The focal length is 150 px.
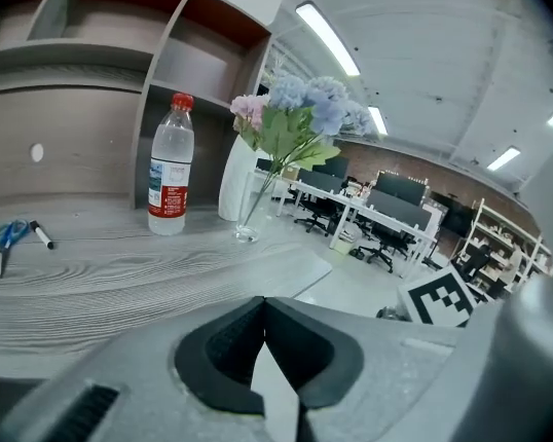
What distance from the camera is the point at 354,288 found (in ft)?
4.973

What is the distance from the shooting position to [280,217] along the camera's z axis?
3103 millimetres

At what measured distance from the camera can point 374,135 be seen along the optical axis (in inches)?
163.30

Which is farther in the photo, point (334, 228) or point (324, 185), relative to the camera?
point (334, 228)

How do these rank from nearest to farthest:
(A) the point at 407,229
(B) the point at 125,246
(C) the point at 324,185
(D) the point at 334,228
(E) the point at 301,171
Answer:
1. (B) the point at 125,246
2. (A) the point at 407,229
3. (C) the point at 324,185
4. (E) the point at 301,171
5. (D) the point at 334,228

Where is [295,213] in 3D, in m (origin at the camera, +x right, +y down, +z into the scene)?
(0.447, -0.182, 3.619)

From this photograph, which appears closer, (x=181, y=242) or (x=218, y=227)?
(x=181, y=242)

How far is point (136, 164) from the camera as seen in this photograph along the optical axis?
23.5 cm

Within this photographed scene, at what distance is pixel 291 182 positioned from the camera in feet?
8.816

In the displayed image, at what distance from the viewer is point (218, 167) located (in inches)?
19.14

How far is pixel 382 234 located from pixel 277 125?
2.724 meters

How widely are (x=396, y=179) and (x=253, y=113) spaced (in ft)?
7.210

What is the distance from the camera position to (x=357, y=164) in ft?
15.728

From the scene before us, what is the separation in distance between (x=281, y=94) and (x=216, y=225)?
10.74 inches

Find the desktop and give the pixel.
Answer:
(140,281)

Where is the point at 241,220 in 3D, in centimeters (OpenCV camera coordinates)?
(-7.1, -0.1, 30.4)

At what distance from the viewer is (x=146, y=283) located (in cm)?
13.5

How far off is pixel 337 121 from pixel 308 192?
7.987 feet
